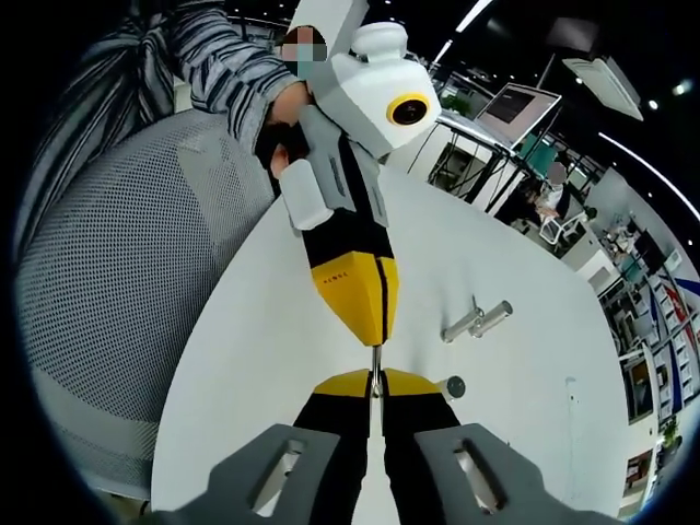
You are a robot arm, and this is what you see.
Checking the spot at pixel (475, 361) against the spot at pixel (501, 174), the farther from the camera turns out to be the spot at pixel (501, 174).
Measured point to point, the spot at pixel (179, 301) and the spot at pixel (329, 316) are 17 cm apart.
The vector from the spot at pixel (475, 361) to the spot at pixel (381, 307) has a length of 21 cm.
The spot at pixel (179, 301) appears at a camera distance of 19 cm.
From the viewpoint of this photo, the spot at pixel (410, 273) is 30 cm away.
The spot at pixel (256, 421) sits 14 cm from the camera.
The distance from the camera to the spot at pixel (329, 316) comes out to 23 cm.
